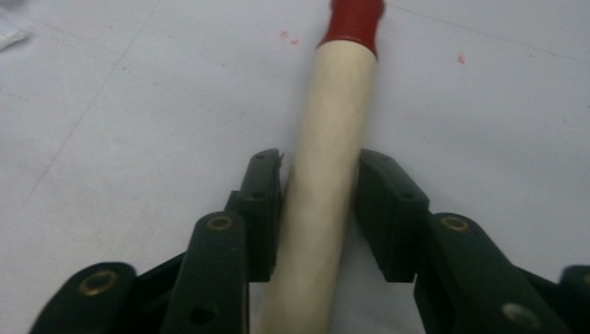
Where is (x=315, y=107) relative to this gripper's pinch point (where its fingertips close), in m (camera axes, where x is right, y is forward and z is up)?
(-0.003, -0.021, 0.024)

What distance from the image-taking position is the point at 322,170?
0.286 ft

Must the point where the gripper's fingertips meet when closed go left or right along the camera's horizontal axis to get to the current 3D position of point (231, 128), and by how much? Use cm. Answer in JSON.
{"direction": "left", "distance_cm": 3.4}

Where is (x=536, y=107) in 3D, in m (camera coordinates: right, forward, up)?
(0.098, 0.122, 0.024)

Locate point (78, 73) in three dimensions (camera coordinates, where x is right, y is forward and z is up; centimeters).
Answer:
(-9.1, 12.6, 4.0)

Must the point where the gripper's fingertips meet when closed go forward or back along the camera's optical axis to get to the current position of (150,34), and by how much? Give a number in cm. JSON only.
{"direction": "forward", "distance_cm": 2.0}

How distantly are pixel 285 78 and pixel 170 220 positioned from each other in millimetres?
71

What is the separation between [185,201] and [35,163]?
0.061 meters

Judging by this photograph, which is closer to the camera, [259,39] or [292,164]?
[292,164]

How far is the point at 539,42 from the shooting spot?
0.431ft

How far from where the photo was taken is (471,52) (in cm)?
13.0

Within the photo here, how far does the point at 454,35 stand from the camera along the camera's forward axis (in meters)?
0.132

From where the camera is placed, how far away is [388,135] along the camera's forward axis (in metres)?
0.118

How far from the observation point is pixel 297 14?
0.135 meters

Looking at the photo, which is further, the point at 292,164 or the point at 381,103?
the point at 381,103

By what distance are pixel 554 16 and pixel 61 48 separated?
8.60 inches

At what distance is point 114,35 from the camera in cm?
13.2

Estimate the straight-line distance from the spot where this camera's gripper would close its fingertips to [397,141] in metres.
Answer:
0.036

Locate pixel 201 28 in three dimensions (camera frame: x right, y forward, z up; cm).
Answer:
(-4.1, 13.3, 6.1)

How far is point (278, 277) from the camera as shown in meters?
0.080

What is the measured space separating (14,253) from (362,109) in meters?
0.128

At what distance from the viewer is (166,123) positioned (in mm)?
120

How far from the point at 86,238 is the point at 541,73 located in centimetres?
19.1

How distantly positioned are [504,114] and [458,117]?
19 mm
